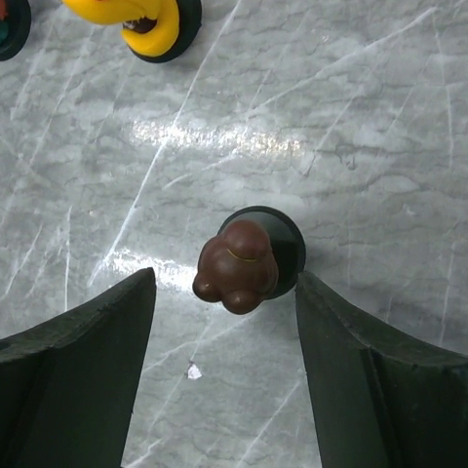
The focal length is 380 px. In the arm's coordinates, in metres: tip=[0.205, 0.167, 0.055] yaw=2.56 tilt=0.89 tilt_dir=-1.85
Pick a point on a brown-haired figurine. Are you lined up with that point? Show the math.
Brown-haired figurine: at (252, 263)
Where the gripper would land if it went straight down: (222, 279)
Gap right in the image ≈ 0.014 m
Gap up in the image ≈ 0.008 m
Image right, in the arm's axes = (cos(yaw), sin(yaw)) = (cos(2.56), sin(2.56)) = (-0.836, 0.549)
Image up, in the arm's axes = (-sin(yaw), cos(yaw)) = (-0.549, -0.836)
Move = gap right × image right + gap up × image up = 0.014 × (-0.836, 0.549) + 0.008 × (-0.549, -0.836) = (-0.016, 0.001) m
Target = tip + move = (0.205, 0.167) + (-0.016, 0.001) = (0.189, 0.168) m
Length of the move = √((-0.016)² + 0.001²) = 0.016 m
Lined up (within 0.02 m)? 0.016 < 0.02, so yes
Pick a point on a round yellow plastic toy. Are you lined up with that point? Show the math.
Round yellow plastic toy: at (161, 28)
Where the gripper would land if it went straight down: (222, 279)
Gap right in the image ≈ -0.042 m
Gap up in the image ≈ 0.113 m
Image right, in the arm's axes = (cos(yaw), sin(yaw)) = (cos(2.56), sin(2.56)) = (-0.836, 0.549)
Image up, in the arm's axes = (-sin(yaw), cos(yaw)) = (-0.549, -0.836)
Move = gap right × image right + gap up × image up = -0.042 × (-0.836, 0.549) + 0.113 × (-0.549, -0.836) = (-0.027, -0.118) m
Target = tip + move = (0.205, 0.167) + (-0.027, -0.118) = (0.178, 0.049) m
Length of the move = √((-0.027)² + (-0.118)²) = 0.121 m
Lined up (within 0.02 m)? 0.121 ≥ 0.02, so no
